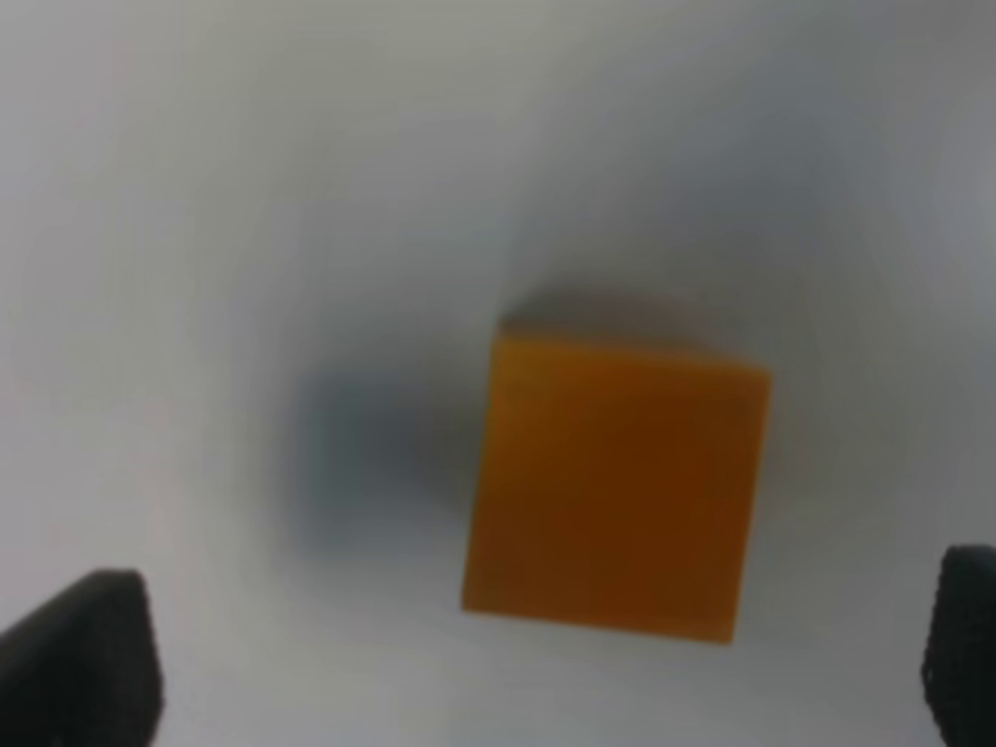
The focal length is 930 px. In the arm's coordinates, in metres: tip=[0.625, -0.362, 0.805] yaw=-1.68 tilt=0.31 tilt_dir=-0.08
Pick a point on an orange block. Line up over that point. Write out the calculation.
Orange block: at (613, 481)
Going straight down, the gripper lands at: (527, 576)
Gap right in the image ≈ 0.012 m
Gap up in the image ≈ 0.014 m
Image right, in the arm's axes = (cos(yaw), sin(yaw)) = (cos(-1.68), sin(-1.68)) = (-0.109, -0.994)
Image up, in the arm's axes = (-sin(yaw), cos(yaw)) = (0.994, -0.109)
Move = gap right * image right + gap up * image up = 0.012 * (-0.109, -0.994) + 0.014 * (0.994, -0.109) = (0.013, -0.013) m
New position = tip + move = (0.625, -0.362) + (0.013, -0.013) = (0.638, -0.375) m
Length of the move = sqrt(0.013^2 + (-0.013)^2) = 0.018 m
Already lined up (within 0.02 m)? 0.018 < 0.02, so yes
